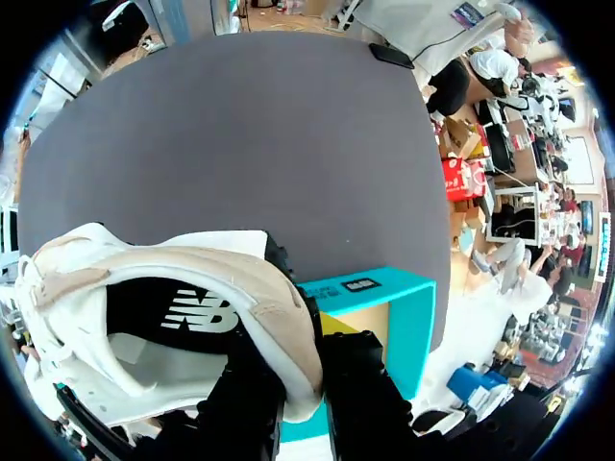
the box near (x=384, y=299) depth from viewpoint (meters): 0.258
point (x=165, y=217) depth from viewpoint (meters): 0.314
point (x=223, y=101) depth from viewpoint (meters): 0.324
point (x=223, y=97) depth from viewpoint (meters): 0.324
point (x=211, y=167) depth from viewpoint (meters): 0.330
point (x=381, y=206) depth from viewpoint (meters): 0.405
